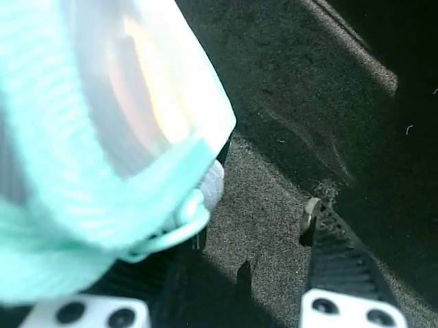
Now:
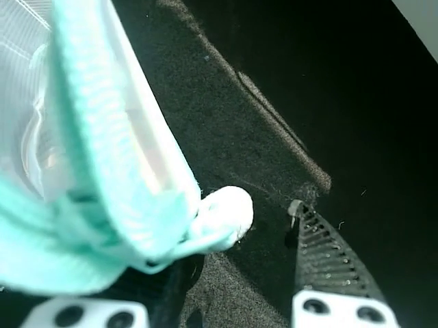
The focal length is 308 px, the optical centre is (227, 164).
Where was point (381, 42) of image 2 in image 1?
out of view
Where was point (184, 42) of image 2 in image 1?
out of view
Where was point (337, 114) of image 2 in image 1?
out of view
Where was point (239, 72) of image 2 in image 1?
out of view
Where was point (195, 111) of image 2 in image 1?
[234, 18]
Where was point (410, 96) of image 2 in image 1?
out of view
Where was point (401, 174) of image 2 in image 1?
out of view
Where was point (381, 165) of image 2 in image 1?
out of view
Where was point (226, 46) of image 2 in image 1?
out of view
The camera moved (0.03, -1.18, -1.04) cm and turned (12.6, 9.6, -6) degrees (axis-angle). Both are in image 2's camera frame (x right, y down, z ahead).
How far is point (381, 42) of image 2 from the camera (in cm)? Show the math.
Match in image 1: out of view, so can't triangulate
Estimated depth ~ 29.6 cm
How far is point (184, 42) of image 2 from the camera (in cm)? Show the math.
Match in image 1: out of view, so can't triangulate
Estimated depth ~ 25.7 cm
